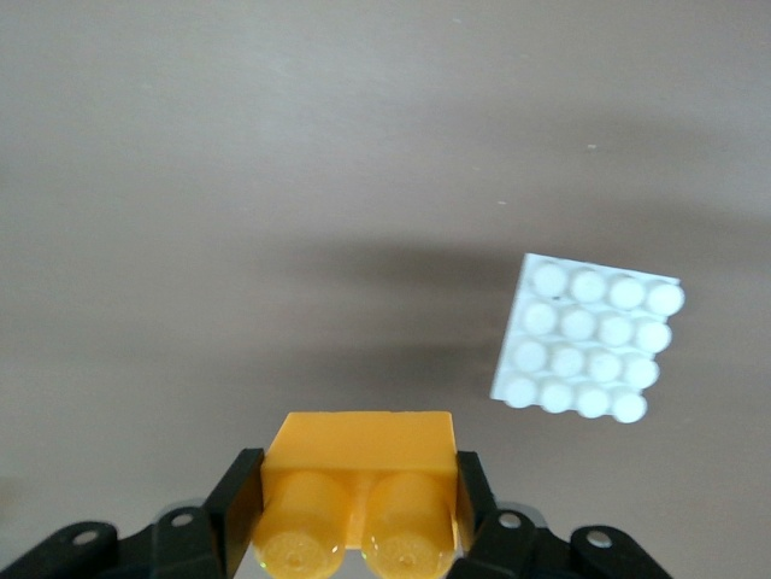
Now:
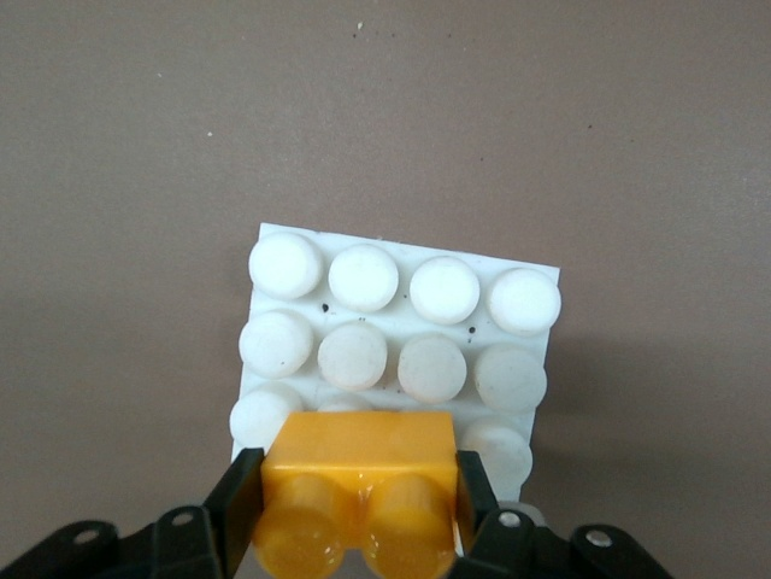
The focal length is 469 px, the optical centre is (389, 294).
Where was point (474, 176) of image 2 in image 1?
[642, 228]
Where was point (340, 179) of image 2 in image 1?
[572, 228]
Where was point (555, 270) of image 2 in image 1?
[677, 280]
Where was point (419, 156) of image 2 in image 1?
[616, 217]
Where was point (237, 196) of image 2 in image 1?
[515, 235]
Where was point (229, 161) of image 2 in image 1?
[512, 216]
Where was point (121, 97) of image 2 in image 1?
[454, 177]
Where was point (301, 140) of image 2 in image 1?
[554, 206]
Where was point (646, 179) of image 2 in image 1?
[730, 232]
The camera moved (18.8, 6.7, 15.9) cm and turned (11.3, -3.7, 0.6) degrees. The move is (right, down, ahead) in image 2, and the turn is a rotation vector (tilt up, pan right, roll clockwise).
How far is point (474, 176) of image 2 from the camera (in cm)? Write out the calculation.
Same point in image 1: (642, 228)
Lens distortion: small
Corrected for the turn = (642, 228) rotated by (-11.3, 3.7, -0.6) degrees = (680, 317)
Disparity in x = 680 - 474 = 206 px
Pixels from centre = 680 - 389 = 291 px
Depth = (focal length × move right - pixels from centre × move ahead) / disparity = (469 × 18.8 - 291 × 15.9) / 206 = (8817.2 - 4626.9) / 206 = 4190.3 / 206 = 20.3 cm
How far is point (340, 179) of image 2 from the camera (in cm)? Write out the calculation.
Same point in image 1: (572, 228)
Lens distortion: small
Corrected for the turn = (572, 228) rotated by (-11.3, 3.7, -0.6) degrees = (606, 318)
Disparity in x = 606 - 340 = 266 px
Pixels from centre = 606 - 389 = 217 px
Depth = (focal length × move right - pixels from centre × move ahead) / disparity = (469 × 18.8 - 217 × 15.9) / 266 = (8817.2 - 3450.3) / 266 = 5366.9 / 266 = 20.2 cm
